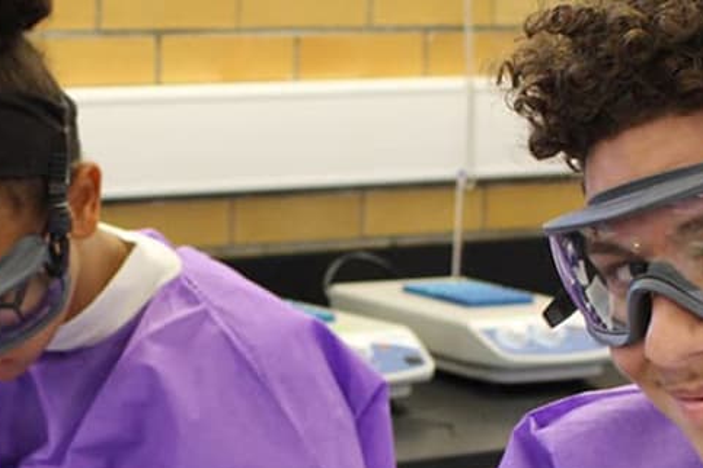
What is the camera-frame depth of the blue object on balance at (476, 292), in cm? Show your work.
Edge pixels: (403, 287), (534, 298)
Physical size across the view: about 20.4 cm
Apparent size = sqrt((534 - 403)^2 + (298 - 287)^2) = 131 px
Focal length: about 2070 px
Distance from the camera = focal length * physical size / apparent size = 2070 * 20.4 / 131 = 322.4 cm
